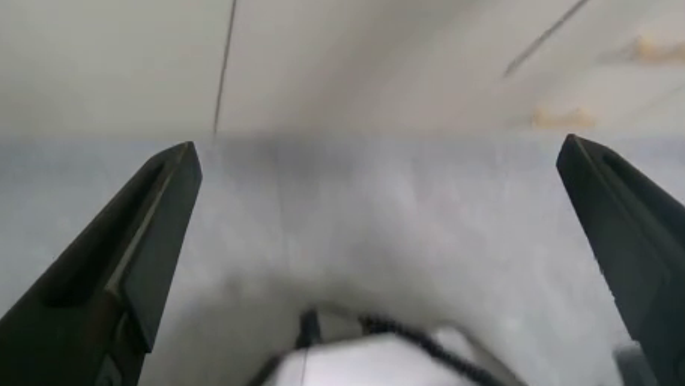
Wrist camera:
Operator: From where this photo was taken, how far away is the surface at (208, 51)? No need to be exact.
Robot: The camera is 21 inches from the surface at (208, 51).
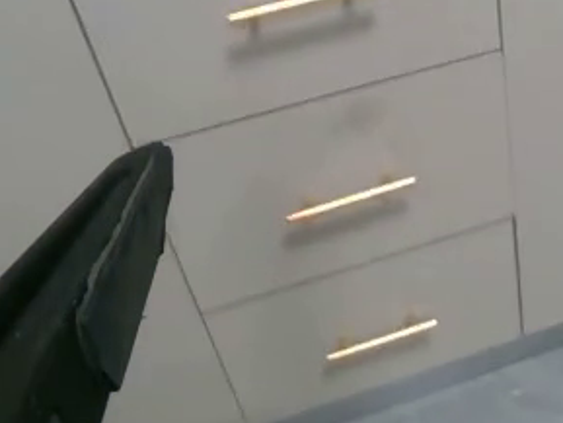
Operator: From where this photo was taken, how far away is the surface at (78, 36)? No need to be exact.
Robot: The camera is 23 inches from the surface at (78, 36).
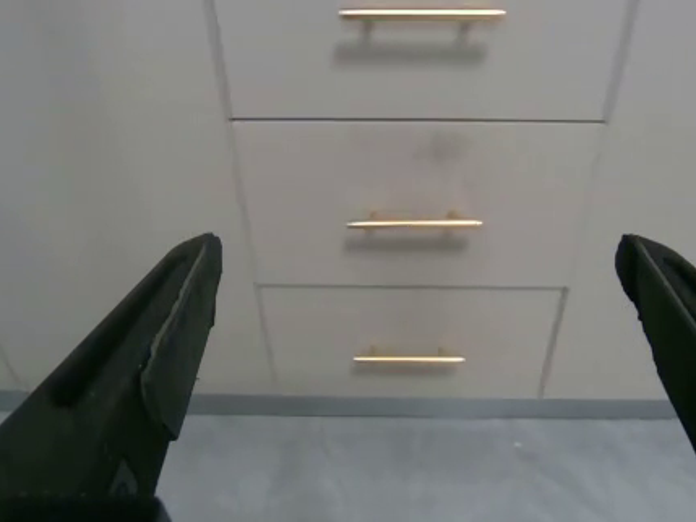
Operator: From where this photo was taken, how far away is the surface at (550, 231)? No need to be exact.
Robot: The camera is 24 inches from the surface at (550, 231).
